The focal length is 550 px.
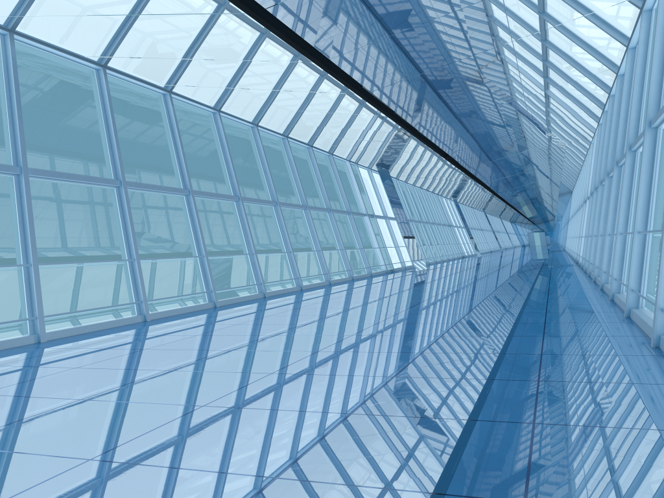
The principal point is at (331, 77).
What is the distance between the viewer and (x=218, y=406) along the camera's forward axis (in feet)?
11.5

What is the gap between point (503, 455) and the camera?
2450mm

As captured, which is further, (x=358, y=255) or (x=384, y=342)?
(x=358, y=255)

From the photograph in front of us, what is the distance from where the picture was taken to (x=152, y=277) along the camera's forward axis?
40.7m

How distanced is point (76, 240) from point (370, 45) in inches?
1777

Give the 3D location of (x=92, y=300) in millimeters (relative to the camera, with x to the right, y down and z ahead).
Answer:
(-18688, 17365, 42821)

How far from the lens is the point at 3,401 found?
394 cm

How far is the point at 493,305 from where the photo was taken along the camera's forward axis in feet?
27.5

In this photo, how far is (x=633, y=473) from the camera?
2.20m

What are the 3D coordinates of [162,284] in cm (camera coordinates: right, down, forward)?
(-1236, 1504, 4001)

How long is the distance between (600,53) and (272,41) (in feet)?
23.1

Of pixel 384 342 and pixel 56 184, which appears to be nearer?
pixel 384 342

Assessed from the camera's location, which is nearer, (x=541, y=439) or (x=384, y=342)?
(x=541, y=439)

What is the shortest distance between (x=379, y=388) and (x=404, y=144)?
1208 cm

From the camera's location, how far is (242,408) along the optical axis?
3419mm

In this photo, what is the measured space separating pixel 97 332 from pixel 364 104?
18.9ft

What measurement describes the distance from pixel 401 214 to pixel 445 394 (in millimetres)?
20292

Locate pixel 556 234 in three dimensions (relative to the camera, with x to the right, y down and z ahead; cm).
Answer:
(812, 567, 1989)

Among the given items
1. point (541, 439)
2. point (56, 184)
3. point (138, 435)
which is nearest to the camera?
point (541, 439)

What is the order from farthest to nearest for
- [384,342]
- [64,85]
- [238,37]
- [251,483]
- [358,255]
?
[64,85] > [358,255] > [238,37] > [384,342] > [251,483]

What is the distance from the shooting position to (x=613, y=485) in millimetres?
2100

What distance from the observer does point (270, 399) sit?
3.60 metres

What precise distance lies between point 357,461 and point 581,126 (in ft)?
56.5
